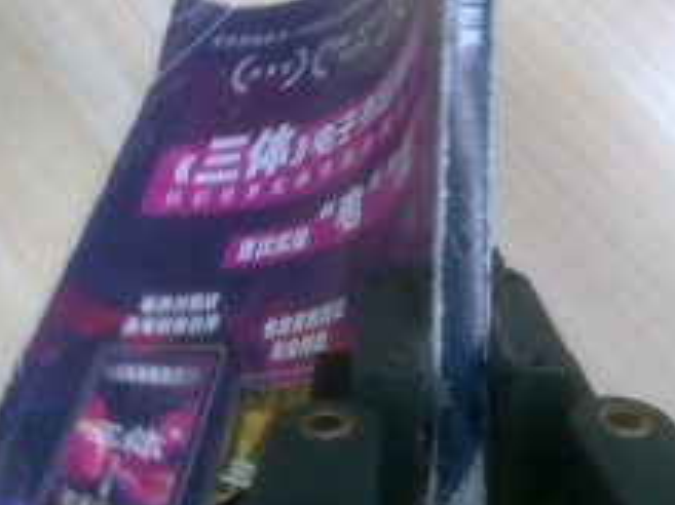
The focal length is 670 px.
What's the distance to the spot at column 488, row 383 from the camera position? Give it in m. about 0.081 m
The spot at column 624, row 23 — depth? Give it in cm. about 27.3 cm
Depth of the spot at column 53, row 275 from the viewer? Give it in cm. about 21.7 cm
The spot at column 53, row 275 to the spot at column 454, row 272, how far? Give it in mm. about 169 mm
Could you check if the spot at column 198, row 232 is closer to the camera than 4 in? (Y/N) N
